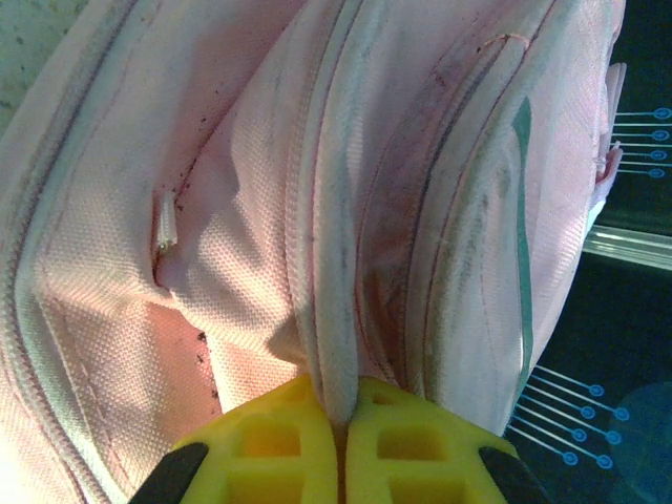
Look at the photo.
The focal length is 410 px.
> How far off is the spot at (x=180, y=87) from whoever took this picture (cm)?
~9.6 cm.
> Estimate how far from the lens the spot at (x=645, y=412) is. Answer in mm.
~583 mm.
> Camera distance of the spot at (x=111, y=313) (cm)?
~8.4 cm.
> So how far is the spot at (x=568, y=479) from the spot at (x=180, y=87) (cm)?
~72.0 cm.
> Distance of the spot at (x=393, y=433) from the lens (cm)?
~7.0 cm.
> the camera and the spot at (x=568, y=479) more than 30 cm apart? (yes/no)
Yes.
